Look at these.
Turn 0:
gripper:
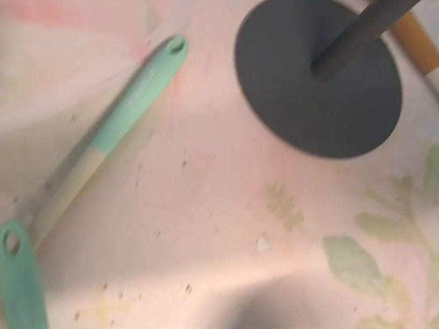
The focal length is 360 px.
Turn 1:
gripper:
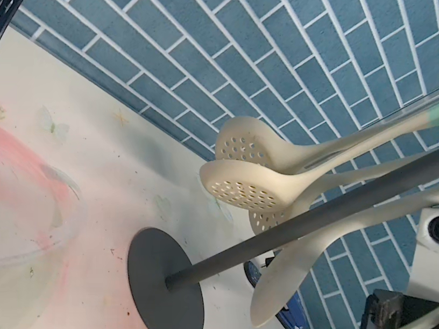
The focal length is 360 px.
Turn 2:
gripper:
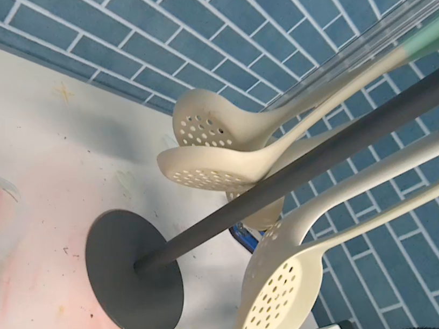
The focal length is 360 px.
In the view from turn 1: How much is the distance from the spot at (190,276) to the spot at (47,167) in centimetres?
19.7cm.
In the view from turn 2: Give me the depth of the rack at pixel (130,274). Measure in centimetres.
37.9cm.
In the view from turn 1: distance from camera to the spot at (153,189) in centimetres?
50.3cm.
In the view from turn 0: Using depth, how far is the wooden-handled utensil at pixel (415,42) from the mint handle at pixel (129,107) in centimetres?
24.9cm.
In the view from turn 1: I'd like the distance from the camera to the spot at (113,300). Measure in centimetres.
34.8cm.
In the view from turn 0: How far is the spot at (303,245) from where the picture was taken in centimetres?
26.9cm.
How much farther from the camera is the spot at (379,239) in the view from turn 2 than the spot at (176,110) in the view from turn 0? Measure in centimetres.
46.3cm.
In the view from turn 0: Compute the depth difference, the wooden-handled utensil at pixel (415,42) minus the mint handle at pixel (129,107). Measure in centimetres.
10.3cm.
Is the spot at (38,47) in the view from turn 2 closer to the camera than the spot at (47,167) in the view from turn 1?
Nope.
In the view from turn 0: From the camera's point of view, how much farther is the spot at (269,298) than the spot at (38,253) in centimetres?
4.5cm.
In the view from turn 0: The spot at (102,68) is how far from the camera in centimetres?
25.4cm.
